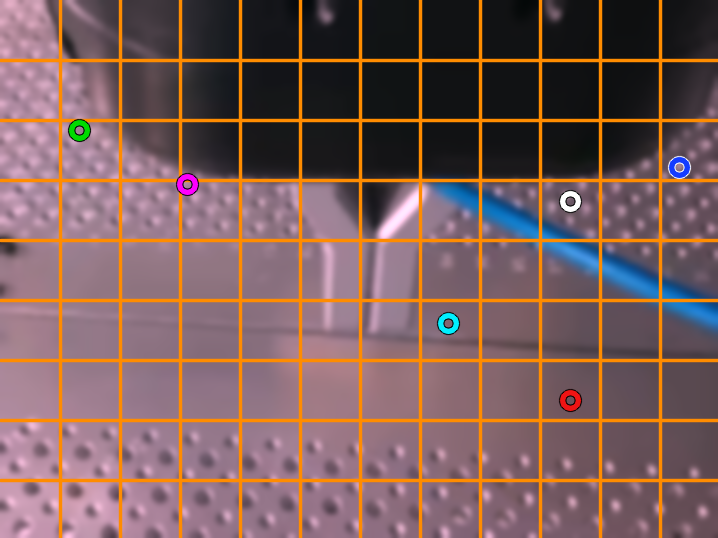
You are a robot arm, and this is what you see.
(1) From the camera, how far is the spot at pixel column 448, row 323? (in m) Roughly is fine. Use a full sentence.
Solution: The spot at pixel column 448, row 323 appears at a camera distance of 0.55 m.
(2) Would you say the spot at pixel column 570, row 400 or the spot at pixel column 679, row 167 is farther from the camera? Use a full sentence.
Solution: Measured from the camera, the farther of the spot at pixel column 570, row 400 and the spot at pixel column 679, row 167 is the spot at pixel column 679, row 167.
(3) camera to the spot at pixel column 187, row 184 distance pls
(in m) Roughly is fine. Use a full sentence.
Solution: By my estimate, the spot at pixel column 187, row 184 is 0.60 m from the camera.
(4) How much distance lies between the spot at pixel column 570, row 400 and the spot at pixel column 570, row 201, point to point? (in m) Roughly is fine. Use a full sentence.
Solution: The distance of the spot at pixel column 570, row 400 from the spot at pixel column 570, row 201 is about 0.14 m.
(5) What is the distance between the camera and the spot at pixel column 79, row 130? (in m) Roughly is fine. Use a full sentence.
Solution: In camera coordinates, the spot at pixel column 79, row 130 has a depth of 0.63 m.
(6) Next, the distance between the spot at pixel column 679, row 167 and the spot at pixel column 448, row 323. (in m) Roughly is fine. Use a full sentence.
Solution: The spot at pixel column 679, row 167 and the spot at pixel column 448, row 323 are 0.19 m apart.
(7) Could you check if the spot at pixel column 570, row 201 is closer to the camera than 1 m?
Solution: Yep.
